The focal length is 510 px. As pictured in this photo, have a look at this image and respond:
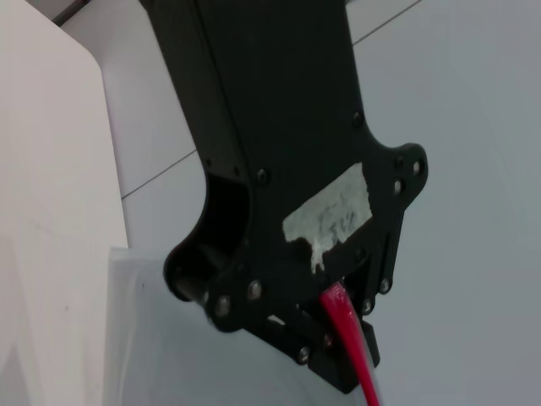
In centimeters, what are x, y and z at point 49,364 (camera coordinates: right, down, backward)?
(-16.0, 11.4, -36.5)

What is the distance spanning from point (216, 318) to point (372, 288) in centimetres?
6.0

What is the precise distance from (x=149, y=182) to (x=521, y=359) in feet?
1.23

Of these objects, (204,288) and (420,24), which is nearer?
(204,288)

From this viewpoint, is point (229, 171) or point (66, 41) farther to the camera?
point (66, 41)

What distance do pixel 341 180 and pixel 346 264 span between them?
2.7 centimetres

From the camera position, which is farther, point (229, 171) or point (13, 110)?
point (13, 110)

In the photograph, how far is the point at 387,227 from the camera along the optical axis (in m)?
0.16

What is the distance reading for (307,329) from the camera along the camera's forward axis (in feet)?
0.50

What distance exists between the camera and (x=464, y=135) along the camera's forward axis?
0.38 metres

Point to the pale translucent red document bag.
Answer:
(168,355)

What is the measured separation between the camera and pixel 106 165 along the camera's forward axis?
0.55 meters

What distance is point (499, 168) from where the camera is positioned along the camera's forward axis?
1.168 ft

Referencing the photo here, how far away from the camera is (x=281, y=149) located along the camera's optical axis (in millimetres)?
125

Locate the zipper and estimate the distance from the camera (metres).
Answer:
(348, 331), 0.159 metres

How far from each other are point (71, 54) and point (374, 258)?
21.52 inches

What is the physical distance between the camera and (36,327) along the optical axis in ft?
1.21

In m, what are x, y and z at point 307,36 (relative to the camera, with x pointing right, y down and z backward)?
(0.007, -0.039, -0.120)

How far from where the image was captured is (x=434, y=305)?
348 mm
